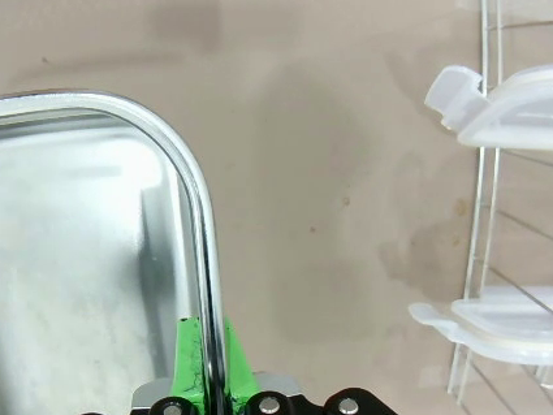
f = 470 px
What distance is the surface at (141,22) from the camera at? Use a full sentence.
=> The z-distance from the camera to the surface at (141,22) is 23.9 centimeters.
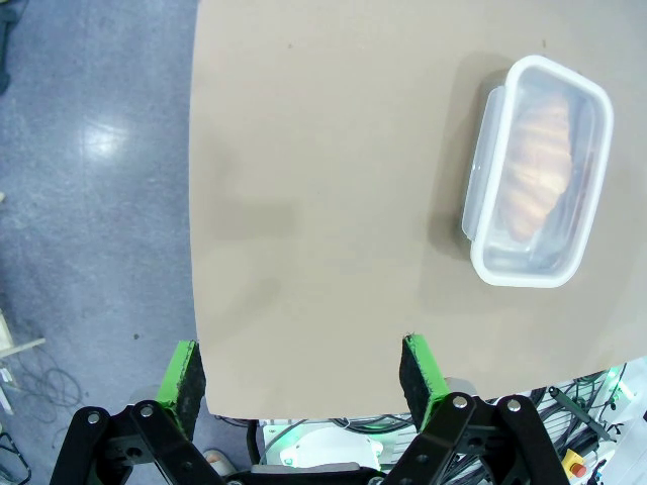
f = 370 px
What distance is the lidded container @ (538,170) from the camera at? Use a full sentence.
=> The z-distance from the camera to the lidded container @ (538,170) is 32.1 centimeters.
